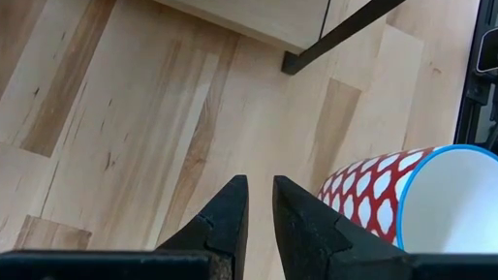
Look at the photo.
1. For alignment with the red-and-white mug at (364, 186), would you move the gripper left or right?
My answer: right.
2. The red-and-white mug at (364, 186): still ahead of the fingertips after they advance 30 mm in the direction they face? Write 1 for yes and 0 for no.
1
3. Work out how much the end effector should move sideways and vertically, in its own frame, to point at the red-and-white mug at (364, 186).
It's 65 mm to the right and 35 mm down in the gripper's frame.
